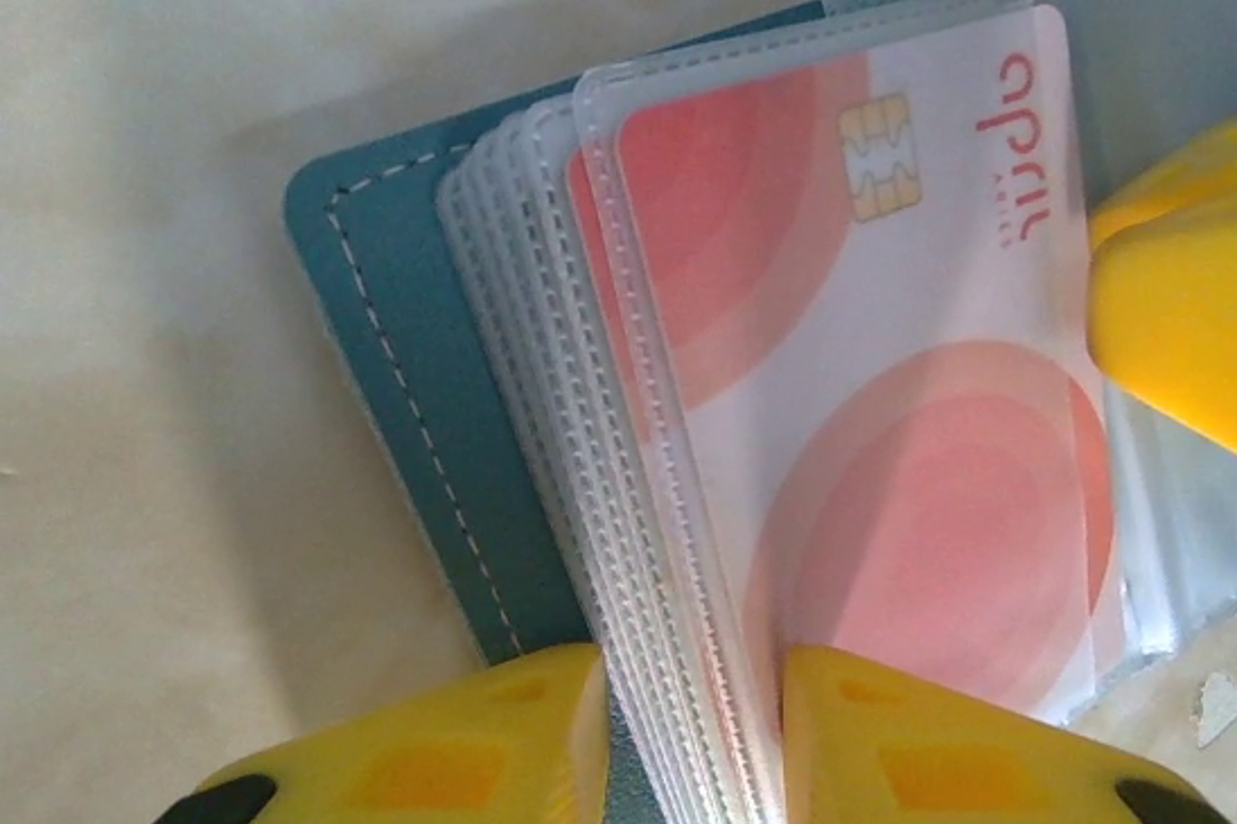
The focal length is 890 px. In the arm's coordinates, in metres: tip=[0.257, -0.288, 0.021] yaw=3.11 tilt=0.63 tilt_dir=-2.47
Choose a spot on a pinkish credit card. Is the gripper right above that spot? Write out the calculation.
Pinkish credit card: pixel (881, 335)
Going straight down, the gripper lands at: (692, 688)
Gap right in the picture ≈ 0.017 m
Gap up in the picture ≈ 0.038 m
Picture right, in the arm's axes = (cos(yaw), sin(yaw)) = (cos(3.11), sin(3.11)) = (-1.000, 0.032)
Picture up, in the arm's axes = (-sin(yaw), cos(yaw)) = (-0.032, -1.000)
Move = gap right * picture right + gap up * picture up = 0.017 * (-1.000, 0.032) + 0.038 * (-0.032, -1.000) = (-0.018, -0.037) m
New position = tip + move = (0.257, -0.288) + (-0.018, -0.037) = (0.239, -0.325) m
Distance to move = sqrt((-0.018)^2 + (-0.037)^2) = 0.041 m
Lined up (within 0.02 m)? 0.041 >= 0.02, so no
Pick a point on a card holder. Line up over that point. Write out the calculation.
Card holder: pixel (396, 357)
Going straight down, the gripper lands at: (692, 688)
Gap right in the picture ≈ -0.028 m
Gap up in the picture ≈ 0.036 m
Picture right, in the arm's axes = (cos(yaw), sin(yaw)) = (cos(3.11), sin(3.11)) = (-1.000, 0.032)
Picture up, in the arm's axes = (-sin(yaw), cos(yaw)) = (-0.032, -1.000)
Move = gap right * picture right + gap up * picture up = -0.028 * (-1.000, 0.032) + 0.036 * (-0.032, -1.000) = (0.027, -0.037) m
New position = tip + move = (0.257, -0.288) + (0.027, -0.037) = (0.284, -0.325) m
Distance to move = sqrt(0.027^2 + (-0.037)^2) = 0.046 m
Lined up to begin with (within 0.02 m)? 0.046 >= 0.02, so no
